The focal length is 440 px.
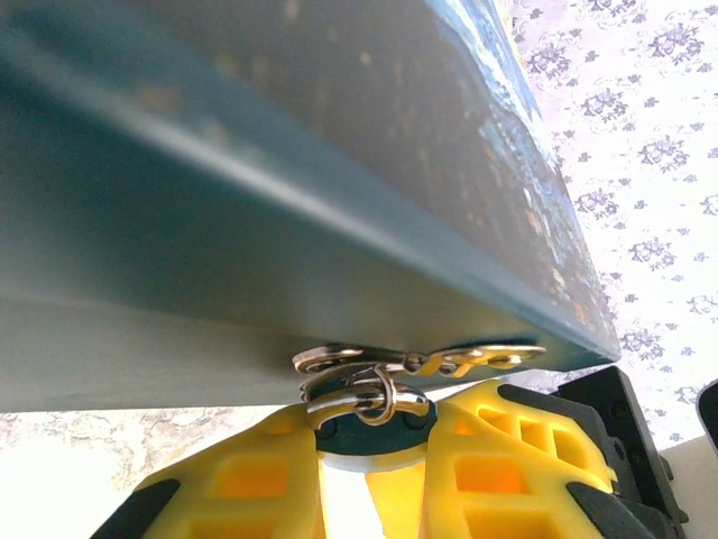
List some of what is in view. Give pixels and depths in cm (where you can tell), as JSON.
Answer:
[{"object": "hasp", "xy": [449, 359]}, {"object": "padlock", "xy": [370, 419], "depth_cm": 7.8}]

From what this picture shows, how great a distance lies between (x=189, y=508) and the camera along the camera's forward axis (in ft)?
0.185

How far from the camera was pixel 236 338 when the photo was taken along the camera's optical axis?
6.5cm

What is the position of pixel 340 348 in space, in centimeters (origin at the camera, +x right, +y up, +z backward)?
(-0.4, -1.3, -7.5)

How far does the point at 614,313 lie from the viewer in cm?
56.4

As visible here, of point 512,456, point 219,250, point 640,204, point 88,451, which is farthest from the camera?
point 640,204

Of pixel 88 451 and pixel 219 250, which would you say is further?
pixel 88 451

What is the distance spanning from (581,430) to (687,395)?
0.547 metres

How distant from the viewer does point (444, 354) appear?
0.266ft

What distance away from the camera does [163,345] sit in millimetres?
65

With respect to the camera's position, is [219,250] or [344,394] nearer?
[219,250]

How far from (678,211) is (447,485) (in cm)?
57.7

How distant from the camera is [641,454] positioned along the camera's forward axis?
13.5 cm

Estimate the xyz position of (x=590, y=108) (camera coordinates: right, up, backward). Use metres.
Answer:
(0.274, 0.196, -0.529)

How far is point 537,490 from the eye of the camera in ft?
0.198

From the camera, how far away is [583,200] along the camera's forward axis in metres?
0.555

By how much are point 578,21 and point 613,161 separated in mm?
170

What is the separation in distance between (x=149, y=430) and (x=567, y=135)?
0.564 meters
